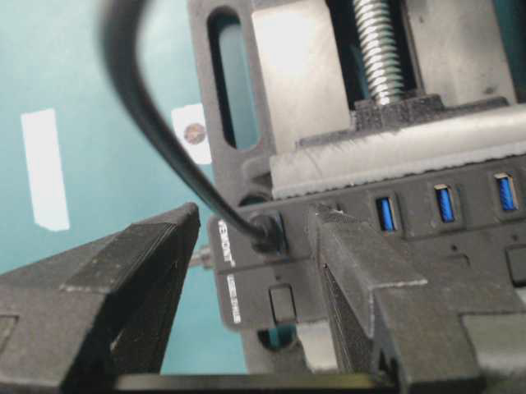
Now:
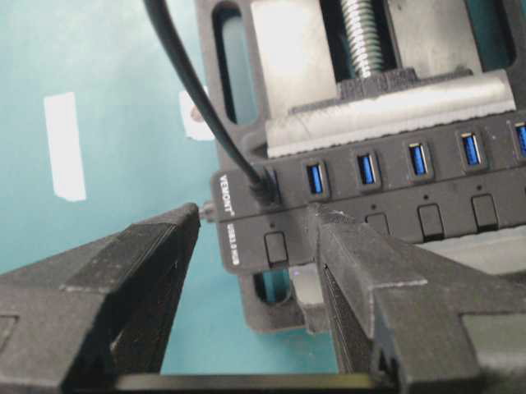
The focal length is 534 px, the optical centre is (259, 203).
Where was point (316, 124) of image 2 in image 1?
[327, 160]
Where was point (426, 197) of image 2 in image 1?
[454, 248]
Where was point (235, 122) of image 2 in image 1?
[234, 146]
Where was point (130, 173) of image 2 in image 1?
[117, 200]
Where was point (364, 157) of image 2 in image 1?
[383, 200]
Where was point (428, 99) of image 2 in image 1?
[457, 133]
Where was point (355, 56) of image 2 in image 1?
[372, 78]
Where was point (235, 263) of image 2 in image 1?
[236, 320]
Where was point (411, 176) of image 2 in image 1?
[437, 222]
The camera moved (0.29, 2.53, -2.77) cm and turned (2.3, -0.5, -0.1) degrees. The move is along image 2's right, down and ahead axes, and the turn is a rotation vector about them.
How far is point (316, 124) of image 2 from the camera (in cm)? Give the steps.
In image 1: (327, 160)
Lens distortion: small
Corrected for the turn = (327, 160) rotated by (-2.3, 0.5, 0.1) degrees = (332, 182)
Disparity in y = 182 - 124 = 58 px
Pixels from centre = 182 - 203 = -21 px
Depth = (focal length × move down - pixels from centre × move ahead) / disparity = (534 × 2.53 - (-21) × (-2.77)) / 58 = (1351.02 - 58.17) / 58 = 1292.85 / 58 = 22.3 cm
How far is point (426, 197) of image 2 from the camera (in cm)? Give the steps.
In image 1: (454, 248)
Lens distortion: small
Corrected for the turn = (454, 248) rotated by (-2.3, 0.5, 0.1) degrees = (460, 270)
Disparity in y = 270 - 197 = 73 px
Pixels from centre = 270 - 203 = 67 px
Depth = (focal length × move down - pixels from centre × move ahead) / disparity = (534 × 2.53 - 67 × (-2.77)) / 73 = (1351.02 - (-185.59)) / 73 = 1536.61 / 73 = 21.0 cm
